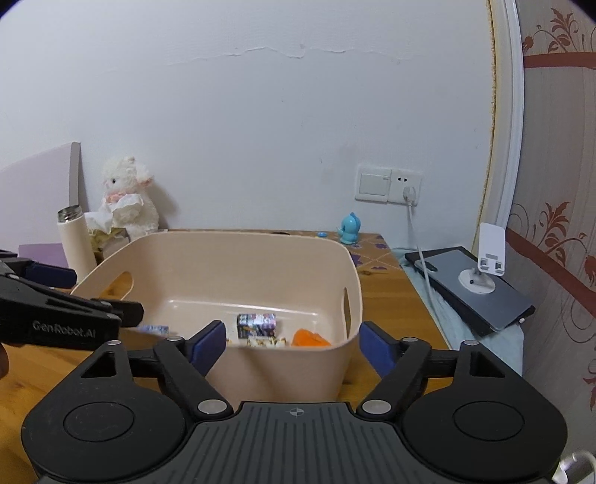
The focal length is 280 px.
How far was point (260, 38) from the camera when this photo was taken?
1.600 feet

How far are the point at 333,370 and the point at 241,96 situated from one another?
1.997 feet

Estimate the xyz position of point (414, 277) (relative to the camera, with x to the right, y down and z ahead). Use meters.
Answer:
(0.273, 0.040, 0.616)

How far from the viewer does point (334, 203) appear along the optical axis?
685mm

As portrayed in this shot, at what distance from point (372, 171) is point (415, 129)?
160 mm

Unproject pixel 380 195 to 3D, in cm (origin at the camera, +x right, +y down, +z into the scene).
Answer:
(20.8, -16.7, 67.2)

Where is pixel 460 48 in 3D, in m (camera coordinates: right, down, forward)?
(0.426, -0.558, 0.469)

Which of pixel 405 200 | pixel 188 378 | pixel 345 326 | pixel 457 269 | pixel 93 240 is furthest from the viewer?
pixel 405 200

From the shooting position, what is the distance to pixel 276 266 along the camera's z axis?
380 millimetres

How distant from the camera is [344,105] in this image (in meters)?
0.571

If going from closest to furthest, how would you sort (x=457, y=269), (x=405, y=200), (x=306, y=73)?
(x=306, y=73) < (x=457, y=269) < (x=405, y=200)

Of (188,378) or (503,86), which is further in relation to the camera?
(503,86)

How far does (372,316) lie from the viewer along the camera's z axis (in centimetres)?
40.7

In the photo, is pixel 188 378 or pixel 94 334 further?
pixel 94 334

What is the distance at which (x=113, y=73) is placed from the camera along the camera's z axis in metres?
0.488

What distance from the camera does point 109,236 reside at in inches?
19.83

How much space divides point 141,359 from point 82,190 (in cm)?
86.5

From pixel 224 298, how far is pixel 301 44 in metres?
0.577

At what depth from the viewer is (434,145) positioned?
0.609 m

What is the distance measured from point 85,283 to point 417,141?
72.6cm

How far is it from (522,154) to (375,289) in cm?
59.2

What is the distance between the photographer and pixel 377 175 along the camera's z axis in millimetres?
648

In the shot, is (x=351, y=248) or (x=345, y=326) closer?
(x=345, y=326)
